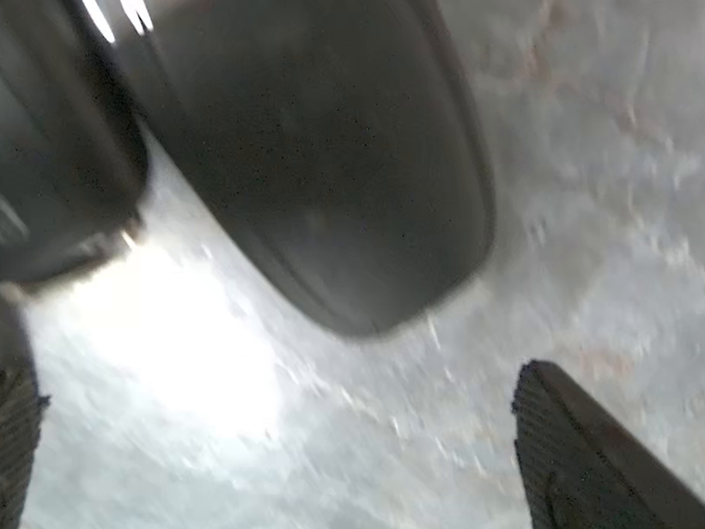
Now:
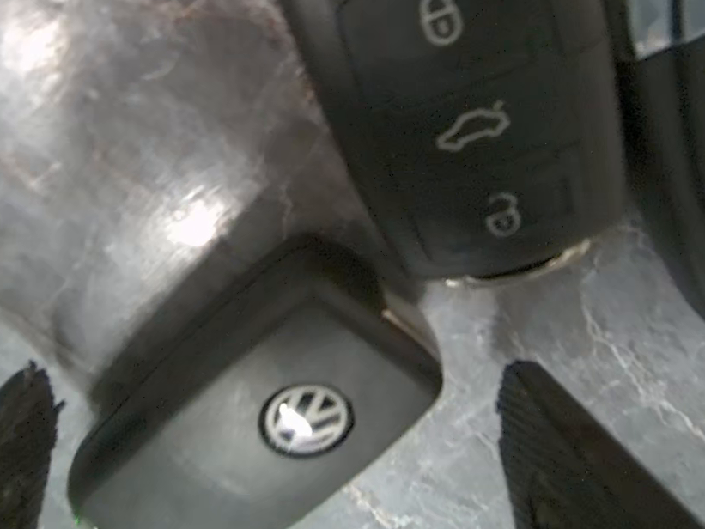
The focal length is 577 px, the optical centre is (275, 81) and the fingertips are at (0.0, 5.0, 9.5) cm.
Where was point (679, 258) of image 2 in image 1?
[233, 242]
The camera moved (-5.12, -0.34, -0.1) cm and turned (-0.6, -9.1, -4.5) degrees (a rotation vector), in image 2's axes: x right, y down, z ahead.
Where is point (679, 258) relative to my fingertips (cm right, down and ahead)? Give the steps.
In image 1: (233, 242)
Lens distortion: small
With the camera's turn undone = (233, 242) rotated by (0.6, 9.1, 4.5) degrees = (312, 235)
Disparity in x = 312 − 679 = -367 px
Pixels from centre = 312 − 275 = 37 px
Depth = (focal length × move right − pixels from centre × move ahead) ÷ disparity = (577 × (-5.12) − 37 × (-0.1)) ÷ (-367) = (-2954.24 − (-3.7)) ÷ (-367) = -2950.54 ÷ (-367) = 8.0 cm
Right of the camera ≈ 5.6 cm
Down from the camera ≈ 2.3 cm
From the fingertips = (right, down, depth) − fingertips = (5.6, 2.3, 8.0) − (0.0, 5.0, 9.5) = (5.6, -2.7, -1.5) cm
Between the fingers? no
